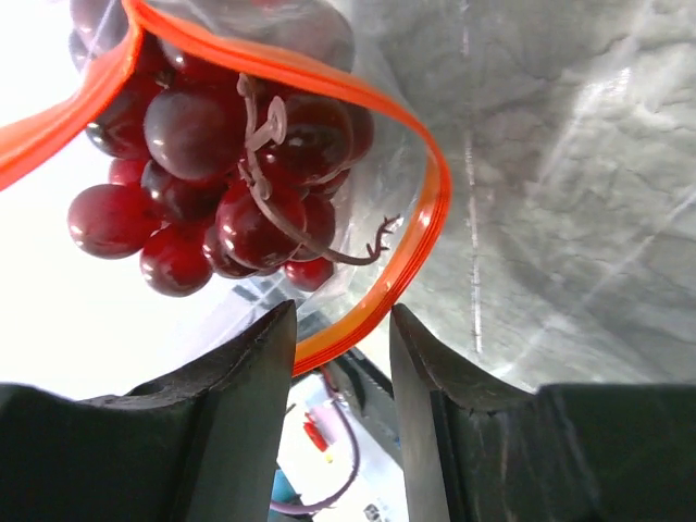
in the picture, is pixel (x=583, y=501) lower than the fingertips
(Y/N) Y.
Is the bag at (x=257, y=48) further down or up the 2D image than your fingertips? In the 2D image, the bag at (x=257, y=48) appears further up.
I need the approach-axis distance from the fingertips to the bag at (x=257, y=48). Still 1.6 cm.
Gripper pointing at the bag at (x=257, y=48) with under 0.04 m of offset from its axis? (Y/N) N
